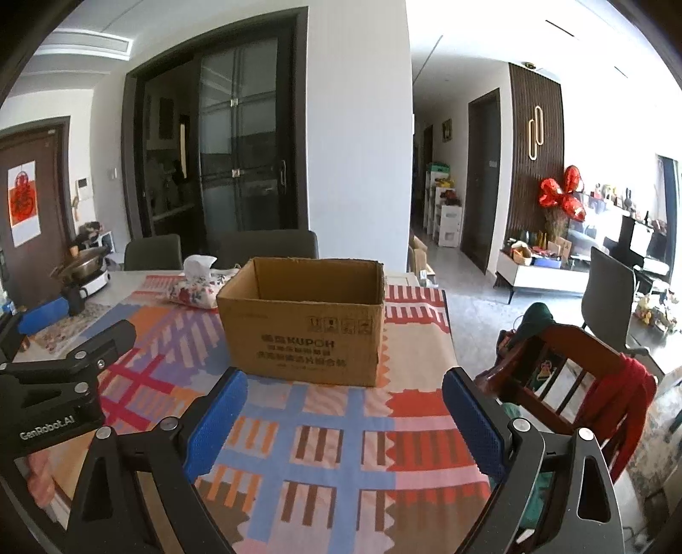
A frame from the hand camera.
the surface at (356, 295) depth	18.4 inches
estimated depth of the surface at (403, 456)	10.8 inches
measured distance the surface at (328, 491) to the surface at (312, 292)	13.1 inches
camera-to-surface at (312, 292) distance	18.7 inches
depth at the surface at (328, 491)	9.2 inches
lens-to-surface at (129, 191) distance	57.1 inches
